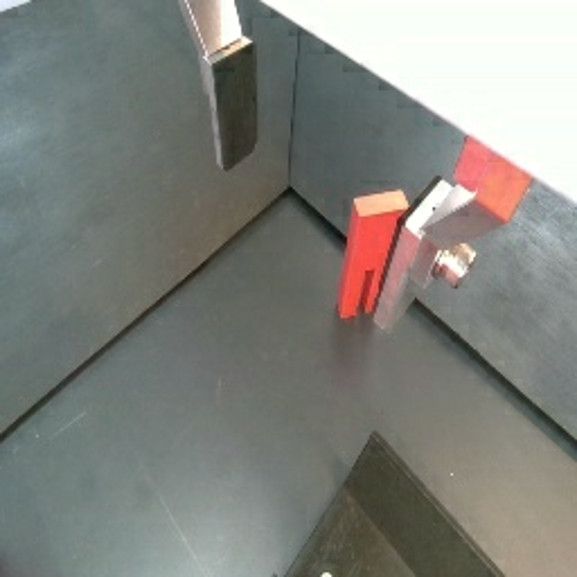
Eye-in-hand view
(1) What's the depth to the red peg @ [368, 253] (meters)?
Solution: I'd say 0.285m.
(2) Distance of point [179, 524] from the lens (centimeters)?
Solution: Its depth is about 25.5cm.
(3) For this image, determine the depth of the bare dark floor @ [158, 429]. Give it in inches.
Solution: Around 11.3in.
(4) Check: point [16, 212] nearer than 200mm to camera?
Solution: no
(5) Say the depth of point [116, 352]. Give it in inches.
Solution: It's roughly 12.6in from the lens.
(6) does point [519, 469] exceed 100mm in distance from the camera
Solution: yes
